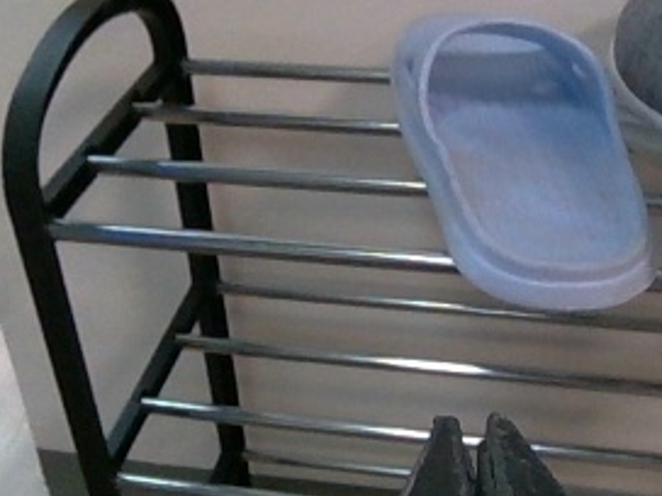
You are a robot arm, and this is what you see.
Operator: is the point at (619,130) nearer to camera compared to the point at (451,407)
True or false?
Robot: True.
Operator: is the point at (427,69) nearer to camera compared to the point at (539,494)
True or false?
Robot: False.
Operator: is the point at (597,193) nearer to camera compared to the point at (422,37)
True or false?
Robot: True.
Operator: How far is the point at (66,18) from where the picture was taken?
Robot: 45.0 centimetres.
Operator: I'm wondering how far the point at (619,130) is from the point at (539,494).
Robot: 35.4 centimetres.
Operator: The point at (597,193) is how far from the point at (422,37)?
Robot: 12.5 centimetres.
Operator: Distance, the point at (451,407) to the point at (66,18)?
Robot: 39.9 centimetres.
